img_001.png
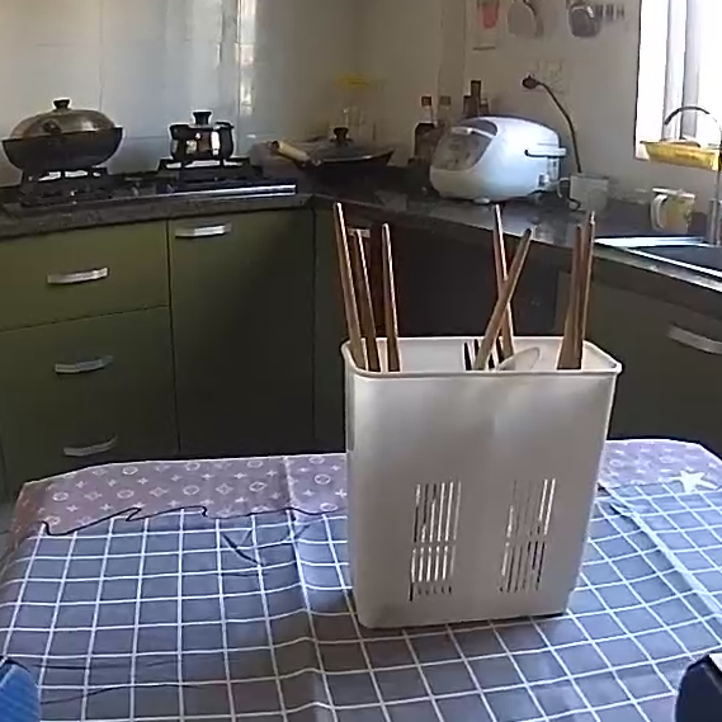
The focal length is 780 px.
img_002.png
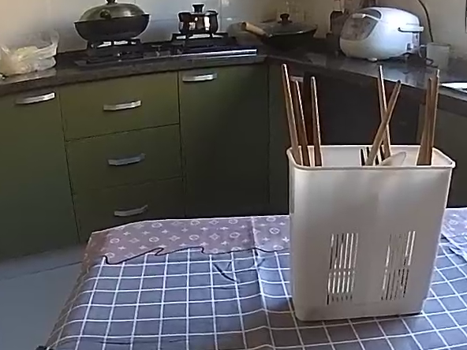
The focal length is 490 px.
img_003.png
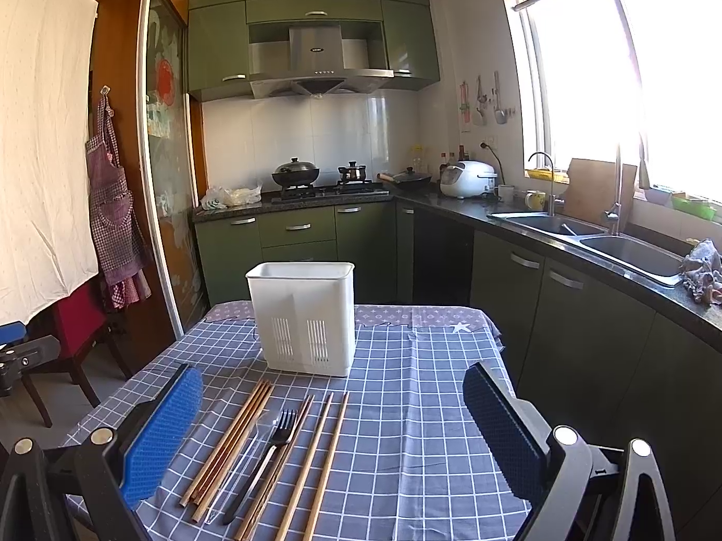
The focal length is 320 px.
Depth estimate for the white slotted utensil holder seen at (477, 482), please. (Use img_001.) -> 41.2 centimeters
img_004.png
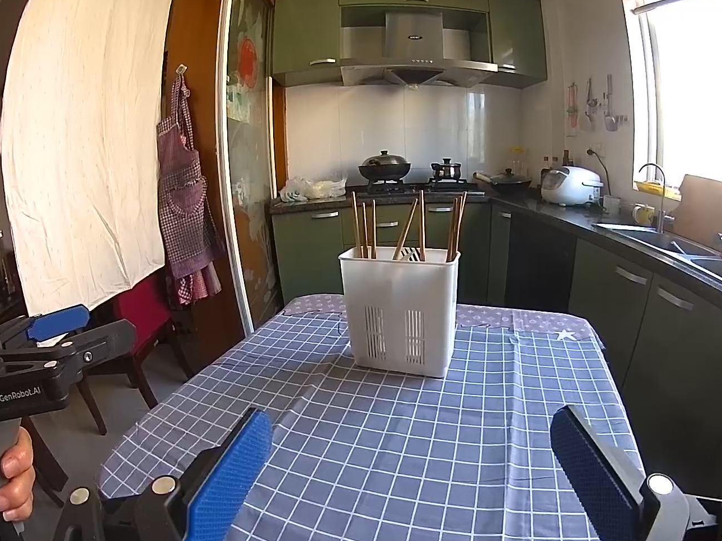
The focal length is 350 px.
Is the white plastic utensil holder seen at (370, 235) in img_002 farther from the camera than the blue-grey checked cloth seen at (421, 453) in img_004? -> Yep
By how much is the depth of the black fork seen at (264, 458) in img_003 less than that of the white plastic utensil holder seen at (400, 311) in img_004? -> 10.5 centimeters
